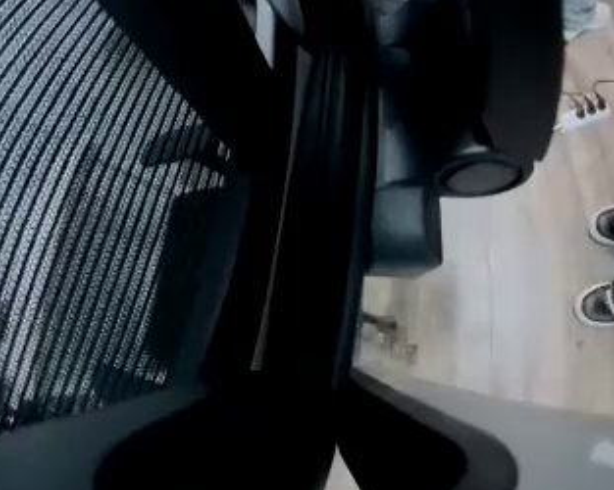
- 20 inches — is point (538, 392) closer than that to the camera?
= nope
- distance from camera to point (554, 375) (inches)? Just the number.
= 25.0
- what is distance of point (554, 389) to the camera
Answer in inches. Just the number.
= 24.6
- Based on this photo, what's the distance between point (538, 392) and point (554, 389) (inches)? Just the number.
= 1.7
